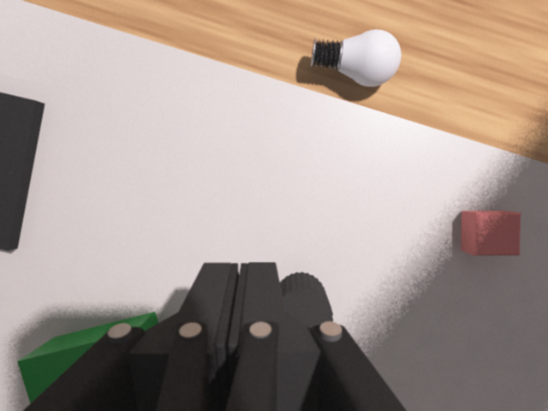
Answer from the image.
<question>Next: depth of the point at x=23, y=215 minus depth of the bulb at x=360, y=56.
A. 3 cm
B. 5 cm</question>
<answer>A.</answer>
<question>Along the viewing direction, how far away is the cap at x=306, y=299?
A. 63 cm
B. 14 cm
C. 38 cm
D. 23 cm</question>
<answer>B.</answer>
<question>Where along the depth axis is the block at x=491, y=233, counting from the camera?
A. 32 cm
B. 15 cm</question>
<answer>B.</answer>
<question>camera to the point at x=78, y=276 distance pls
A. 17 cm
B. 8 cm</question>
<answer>A.</answer>
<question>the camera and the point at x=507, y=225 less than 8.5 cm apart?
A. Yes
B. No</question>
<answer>B.</answer>
